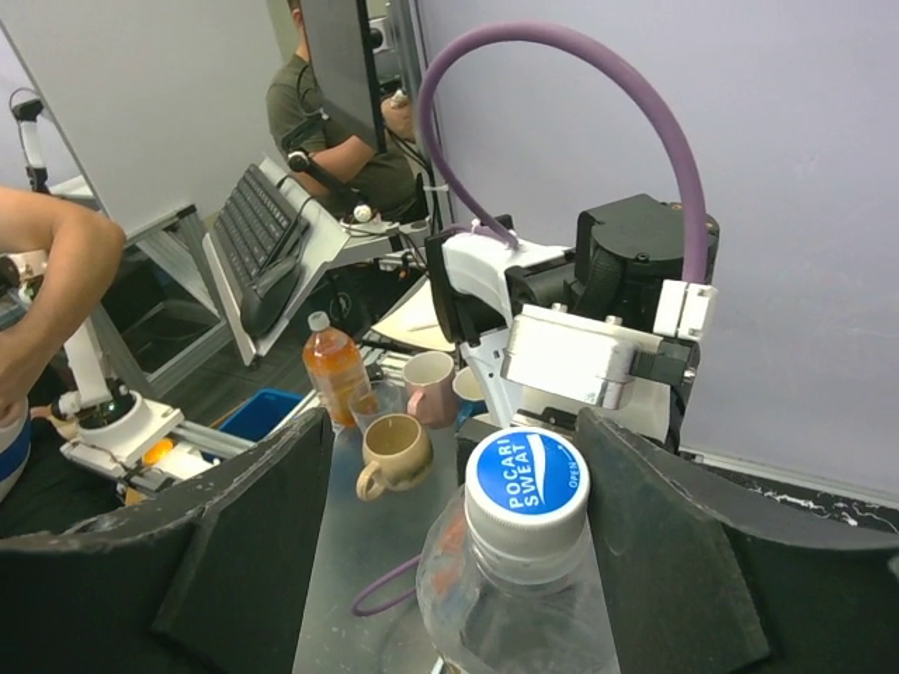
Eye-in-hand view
Would a leftward swipe starting at the bottle at x=332, y=357, as seen by the camera, head toward the white cap at x=526, y=473?
Answer:
No
After exchanging the positions of the bottle at x=332, y=357 and the white cap at x=526, y=473, would the camera see the white cap at x=526, y=473 as the nearer of the two?
Answer:
No
Applying a synthetic depth-of-field filter focused right near the lens, which would lose more detail, the bottle at x=332, y=357 or the white cap at x=526, y=473?
Answer:
The bottle
